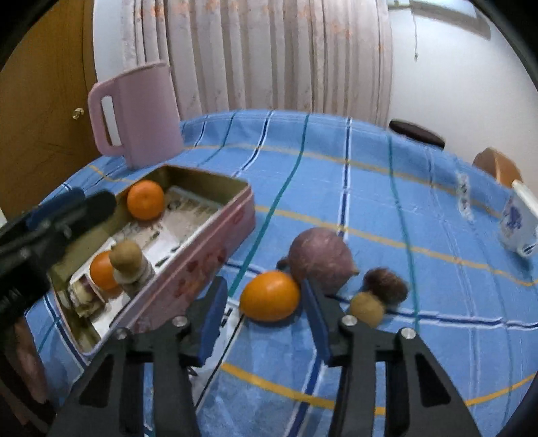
the loose orange at (270, 295) → the desk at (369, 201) length:
7 in.
